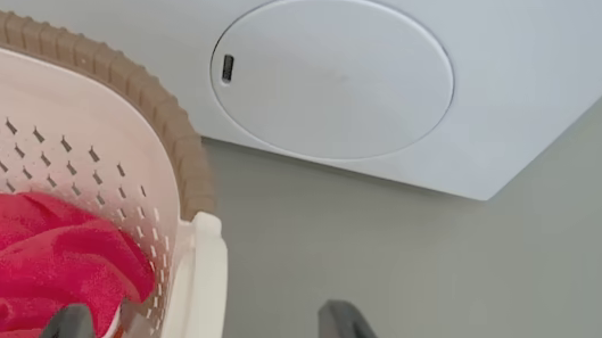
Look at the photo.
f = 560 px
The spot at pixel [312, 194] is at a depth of 345mm.
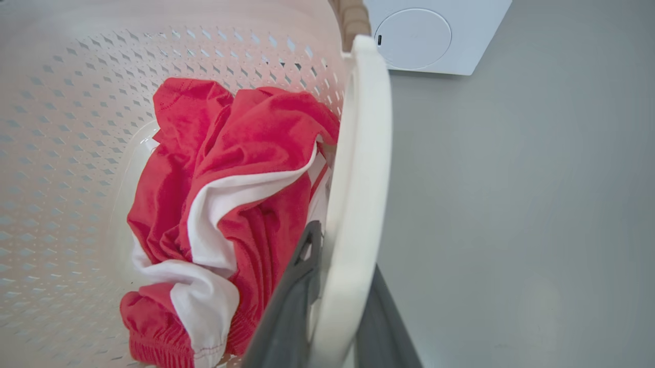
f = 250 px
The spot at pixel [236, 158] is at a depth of 120mm.
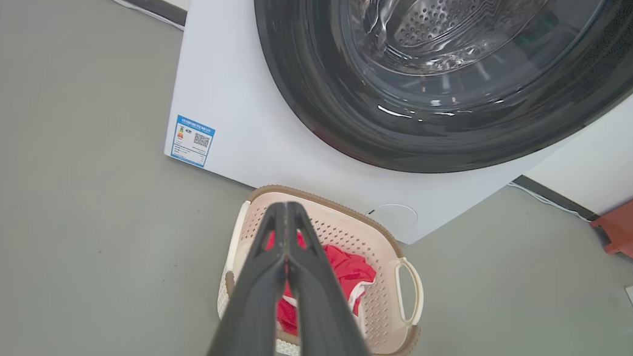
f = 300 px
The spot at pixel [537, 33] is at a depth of 436mm.
